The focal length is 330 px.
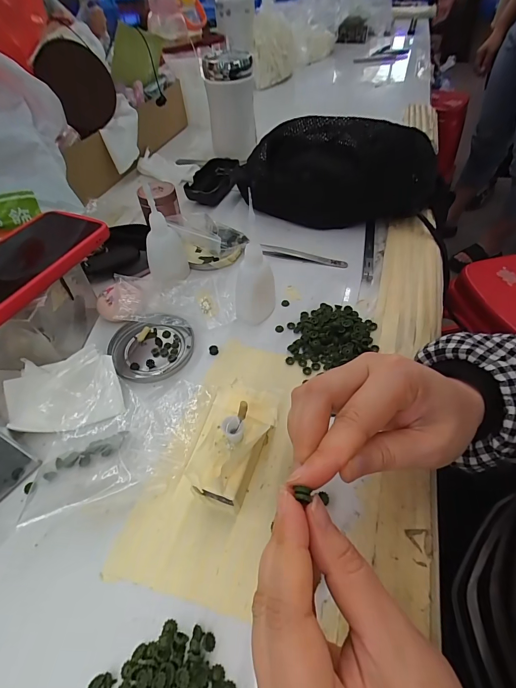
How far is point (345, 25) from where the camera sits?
1100mm

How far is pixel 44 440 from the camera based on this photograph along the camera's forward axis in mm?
269

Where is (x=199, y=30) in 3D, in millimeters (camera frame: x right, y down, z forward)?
(-172, -921, 979)

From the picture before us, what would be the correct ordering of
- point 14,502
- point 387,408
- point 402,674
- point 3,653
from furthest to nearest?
point 14,502, point 3,653, point 387,408, point 402,674

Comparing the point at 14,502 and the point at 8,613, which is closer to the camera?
the point at 8,613

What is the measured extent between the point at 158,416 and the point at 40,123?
402 mm

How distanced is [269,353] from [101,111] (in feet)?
1.43

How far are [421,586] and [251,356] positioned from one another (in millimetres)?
204

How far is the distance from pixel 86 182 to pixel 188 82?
1.103ft

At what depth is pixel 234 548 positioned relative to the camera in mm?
216

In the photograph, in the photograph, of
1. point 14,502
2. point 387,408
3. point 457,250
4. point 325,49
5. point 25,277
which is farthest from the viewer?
point 457,250

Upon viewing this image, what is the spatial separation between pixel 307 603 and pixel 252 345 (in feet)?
0.73

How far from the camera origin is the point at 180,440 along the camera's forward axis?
0.25 metres

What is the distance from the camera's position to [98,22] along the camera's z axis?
1.06 m

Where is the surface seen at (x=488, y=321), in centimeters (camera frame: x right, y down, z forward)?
(52.9, -5.2, 76.6)

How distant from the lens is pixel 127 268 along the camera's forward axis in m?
0.40

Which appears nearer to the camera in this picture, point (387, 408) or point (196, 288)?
point (387, 408)

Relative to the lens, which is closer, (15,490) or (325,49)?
(15,490)

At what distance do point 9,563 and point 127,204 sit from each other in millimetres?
455

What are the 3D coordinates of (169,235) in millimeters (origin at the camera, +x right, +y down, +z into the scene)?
(-94, -115, 352)

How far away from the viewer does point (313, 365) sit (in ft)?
0.99

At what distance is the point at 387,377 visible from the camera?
17.6cm

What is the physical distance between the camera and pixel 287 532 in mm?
139
